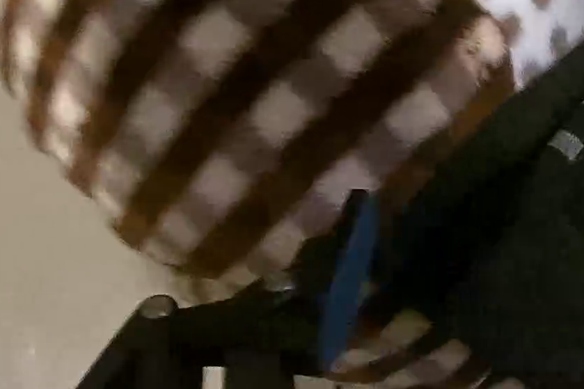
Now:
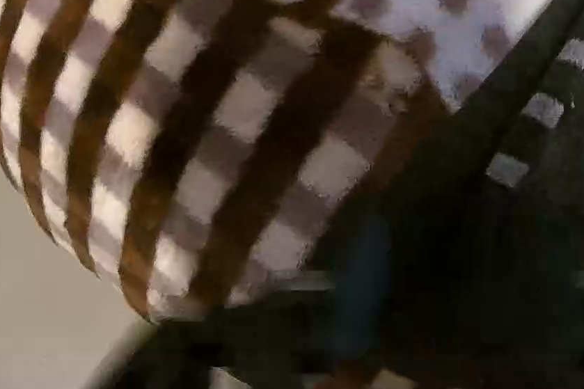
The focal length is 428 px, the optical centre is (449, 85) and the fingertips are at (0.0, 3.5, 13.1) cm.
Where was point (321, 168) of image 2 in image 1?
[409, 115]
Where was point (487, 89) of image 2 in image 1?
[550, 78]
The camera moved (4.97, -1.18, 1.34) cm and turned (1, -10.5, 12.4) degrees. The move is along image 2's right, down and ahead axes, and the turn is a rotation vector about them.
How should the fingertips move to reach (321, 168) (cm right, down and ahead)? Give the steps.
Match in image 1: (409, 115)
Lens distortion: small
With the camera's turn undone = (409, 115) rotated by (-1, 10.5, -12.4) degrees = (495, 122)
Parallax in x = 495 − 321 = 174 px
Pixels from centre = 495 − 449 = 46 px
Depth = (focal length × move right − pixels from centre × move ahead) / parallax = (428 × 4.97 − 46 × 1.34) / 174 = (2127.16 − 61.64) / 174 = 2065.52 / 174 = 11.9 cm
Right of the camera ≈ -3.7 cm
Down from the camera ≈ 2.4 cm
From the fingertips = (right, down, depth) − fingertips = (-3.7, 2.4, 11.9) − (0.0, 3.5, 13.1) = (-3.7, -1.1, -1.2) cm
Between the fingers? maybe
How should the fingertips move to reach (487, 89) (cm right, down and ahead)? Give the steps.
Match in image 1: (550, 78)
Lens distortion: small
With the camera's turn undone = (550, 78) rotated by (-1, 10.5, -12.4) degrees = (633, 54)
Parallax in x = 633 − 487 = 146 px
Pixels from centre = 633 − 449 = 184 px
Depth = (focal length × move right − pixels from centre × move ahead) / parallax = (428 × 4.97 − 184 × 1.34) / 146 = (2127.16 − 246.56) / 146 = 1880.6 / 146 = 12.9 cm
Right of the camera = (x − centre x) × depth / focal length = (487 − 449) × 12.9 / 428 = 1.1 cm
Down from the camera = (y − centre y) × depth / focal length = (89 − 85) × 12.9 / 428 = 0.1 cm
From the fingertips = (right, down, depth) − fingertips = (1.1, 0.1, 12.9) − (0.0, 3.5, 13.1) = (1.1, -3.4, -0.2) cm
Between the fingers? no
